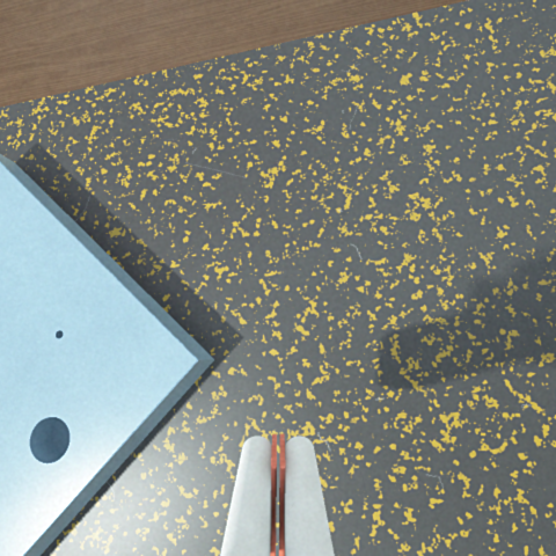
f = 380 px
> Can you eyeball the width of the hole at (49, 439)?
about 0.8 inches
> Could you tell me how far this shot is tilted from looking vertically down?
about 14°
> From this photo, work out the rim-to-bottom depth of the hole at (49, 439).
about 0.6 inches
